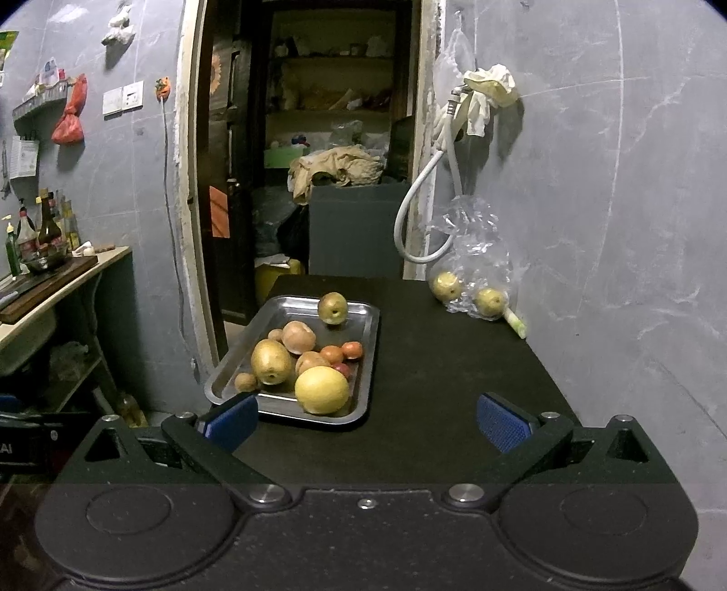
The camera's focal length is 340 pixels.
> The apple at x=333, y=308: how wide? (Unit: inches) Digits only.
2.0
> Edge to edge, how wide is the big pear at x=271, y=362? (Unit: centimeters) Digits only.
5.8
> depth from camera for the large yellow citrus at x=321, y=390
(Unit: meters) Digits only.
0.370
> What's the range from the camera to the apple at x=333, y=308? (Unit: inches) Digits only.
21.9
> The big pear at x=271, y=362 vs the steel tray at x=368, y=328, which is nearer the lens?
big pear
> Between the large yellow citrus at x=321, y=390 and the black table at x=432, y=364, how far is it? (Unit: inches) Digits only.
7.7
